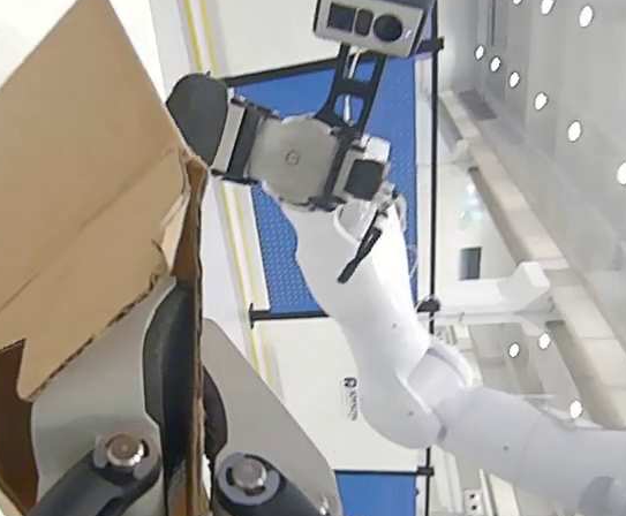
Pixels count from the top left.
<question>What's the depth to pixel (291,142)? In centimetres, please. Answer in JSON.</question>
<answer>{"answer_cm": 35.9}</answer>
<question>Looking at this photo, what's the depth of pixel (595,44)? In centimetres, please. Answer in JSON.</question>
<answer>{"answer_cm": 620.0}</answer>
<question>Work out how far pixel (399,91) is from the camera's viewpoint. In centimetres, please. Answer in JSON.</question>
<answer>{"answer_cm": 300.9}</answer>
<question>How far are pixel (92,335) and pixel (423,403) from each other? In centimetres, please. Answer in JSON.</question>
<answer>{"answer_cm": 51.6}</answer>
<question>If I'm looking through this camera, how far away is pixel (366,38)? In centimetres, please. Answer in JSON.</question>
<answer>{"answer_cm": 37.6}</answer>
